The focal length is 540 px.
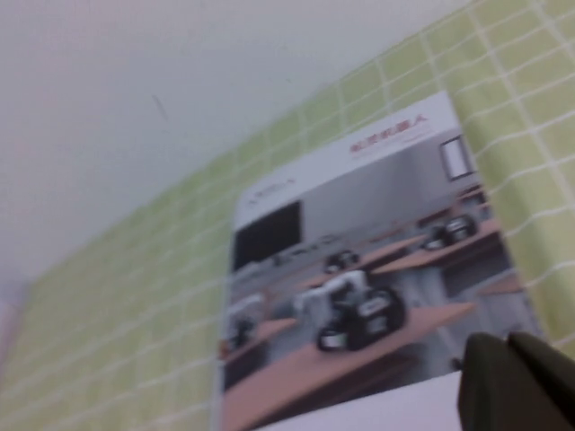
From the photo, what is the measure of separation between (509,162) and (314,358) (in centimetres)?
19.0

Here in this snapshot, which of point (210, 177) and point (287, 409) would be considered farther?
point (210, 177)

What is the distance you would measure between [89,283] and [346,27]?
0.40 metres

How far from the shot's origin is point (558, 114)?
1.254 feet

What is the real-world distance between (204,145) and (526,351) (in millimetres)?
585

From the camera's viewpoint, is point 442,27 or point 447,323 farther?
point 442,27

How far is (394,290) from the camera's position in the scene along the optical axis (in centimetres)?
34.5

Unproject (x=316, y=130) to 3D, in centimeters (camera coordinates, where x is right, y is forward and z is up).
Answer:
(3.2, 54.5, 9.7)

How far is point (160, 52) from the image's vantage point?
1.884 ft

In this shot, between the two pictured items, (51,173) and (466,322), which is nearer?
(466,322)

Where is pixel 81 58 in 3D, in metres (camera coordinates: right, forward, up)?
(-0.213, 0.575, 0.177)

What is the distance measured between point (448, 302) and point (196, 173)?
39.1cm

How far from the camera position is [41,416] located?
0.54 m

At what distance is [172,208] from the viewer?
61.8 cm

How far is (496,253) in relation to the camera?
1.055 feet

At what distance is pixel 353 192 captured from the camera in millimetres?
430

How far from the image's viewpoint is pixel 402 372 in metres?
0.31

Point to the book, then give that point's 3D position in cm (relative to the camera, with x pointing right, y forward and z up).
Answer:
(360,269), at (5.2, 37.2, -2.9)
